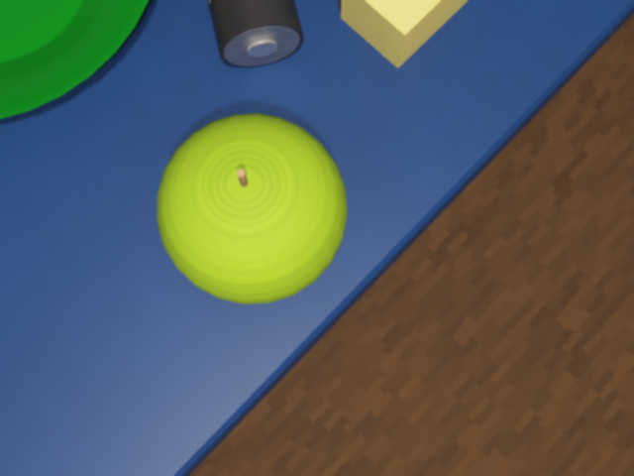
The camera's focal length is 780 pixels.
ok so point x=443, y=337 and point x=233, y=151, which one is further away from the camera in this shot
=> Point x=443, y=337 lies farther out.
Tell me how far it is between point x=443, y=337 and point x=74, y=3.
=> 37.3in or so.
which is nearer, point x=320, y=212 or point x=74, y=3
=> Closer: point x=320, y=212
